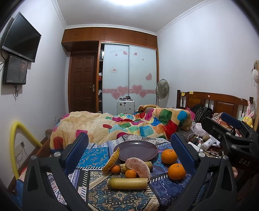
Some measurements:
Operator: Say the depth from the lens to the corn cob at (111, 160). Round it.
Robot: 0.3 m.
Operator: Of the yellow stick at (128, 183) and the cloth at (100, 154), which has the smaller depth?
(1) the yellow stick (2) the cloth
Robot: (1)
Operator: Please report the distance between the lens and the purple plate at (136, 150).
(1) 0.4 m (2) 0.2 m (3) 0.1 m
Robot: (1)
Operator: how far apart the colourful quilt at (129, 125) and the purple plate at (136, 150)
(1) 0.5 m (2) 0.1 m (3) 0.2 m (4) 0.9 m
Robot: (1)
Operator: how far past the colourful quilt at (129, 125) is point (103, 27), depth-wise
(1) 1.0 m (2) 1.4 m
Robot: (1)
